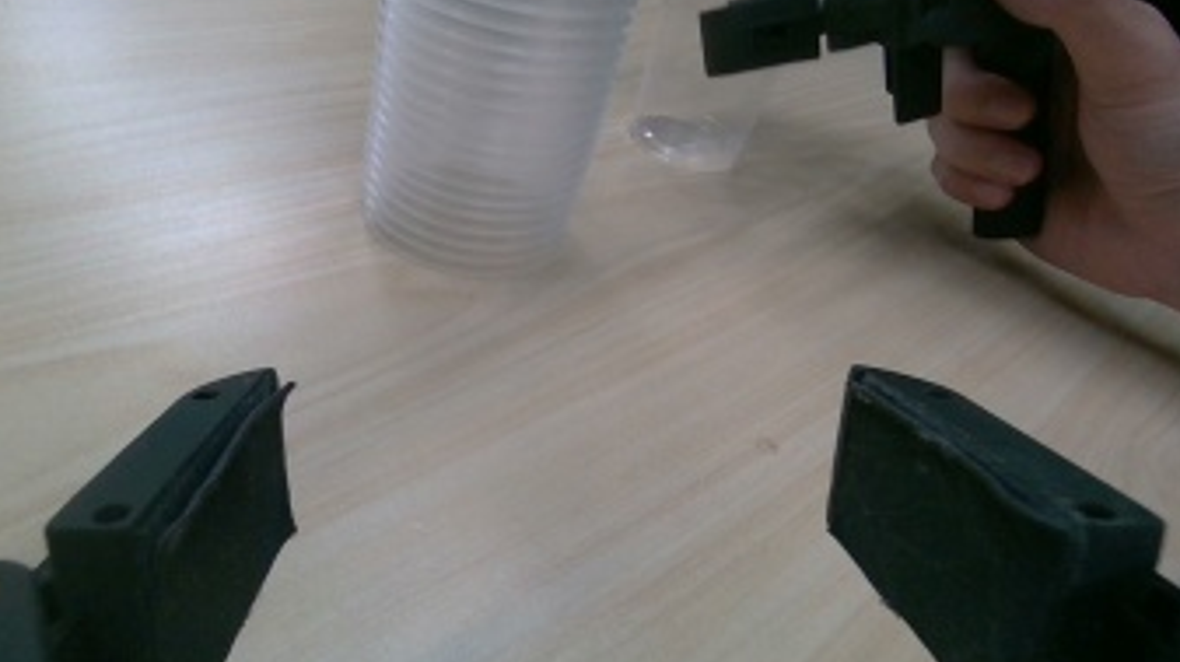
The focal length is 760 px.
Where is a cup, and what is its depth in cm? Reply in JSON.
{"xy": [505, 15], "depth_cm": 18.6}
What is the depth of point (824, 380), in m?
0.233
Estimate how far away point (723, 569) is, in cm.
17.5
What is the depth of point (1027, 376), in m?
0.255
